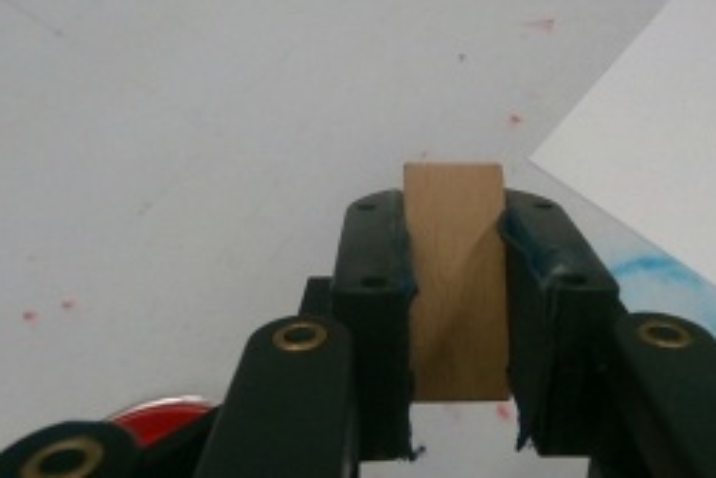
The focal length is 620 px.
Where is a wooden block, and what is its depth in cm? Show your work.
Position in the image: (453, 192)
Edge pixels: (453, 165), (458, 398)
Size in the image = √((458 - 453)² + (398 - 165)²) = 233 px
True size ≈ 3.9 cm
Depth = focal length · true size / size in the image = 620 · 3.9 / 233 = 10.4 cm
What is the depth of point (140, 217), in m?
0.200
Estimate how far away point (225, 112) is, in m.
0.215
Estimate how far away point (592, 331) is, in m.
0.083
